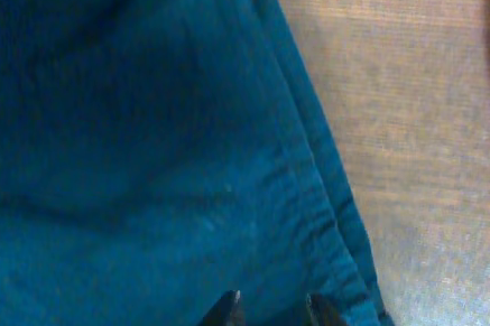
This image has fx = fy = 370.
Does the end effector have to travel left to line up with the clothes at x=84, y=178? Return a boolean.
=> true
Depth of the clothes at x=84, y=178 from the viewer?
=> 21.8 cm
